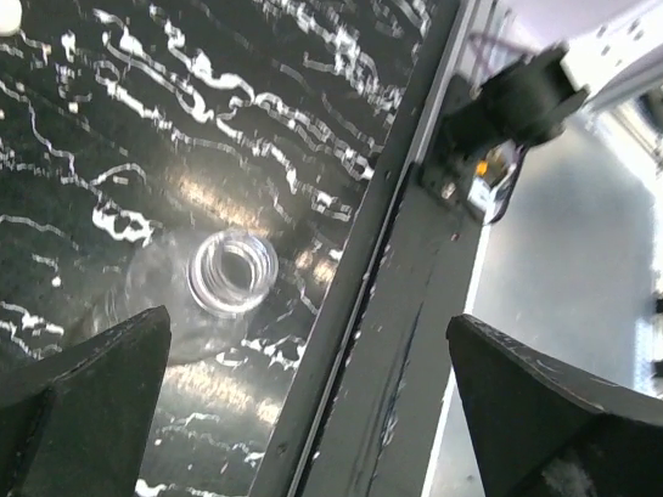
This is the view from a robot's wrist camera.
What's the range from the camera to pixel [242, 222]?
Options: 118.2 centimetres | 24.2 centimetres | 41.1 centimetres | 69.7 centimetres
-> 41.1 centimetres
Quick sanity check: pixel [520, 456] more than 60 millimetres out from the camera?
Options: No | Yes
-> Yes
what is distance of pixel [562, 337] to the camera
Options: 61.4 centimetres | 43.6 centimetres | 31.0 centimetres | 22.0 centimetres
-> 61.4 centimetres
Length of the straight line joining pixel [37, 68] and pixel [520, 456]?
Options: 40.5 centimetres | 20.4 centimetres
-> 40.5 centimetres
